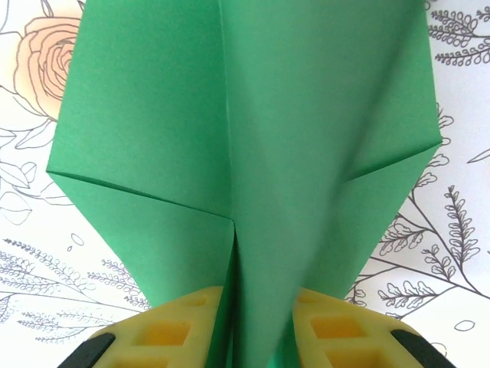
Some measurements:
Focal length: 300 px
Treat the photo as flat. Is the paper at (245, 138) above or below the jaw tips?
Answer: Above.
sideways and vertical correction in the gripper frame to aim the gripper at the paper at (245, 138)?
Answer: 0.002 m to the left, 0.050 m up.
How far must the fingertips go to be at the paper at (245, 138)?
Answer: Around 0.050 m.
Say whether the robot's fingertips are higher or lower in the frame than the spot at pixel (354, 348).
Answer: Higher.
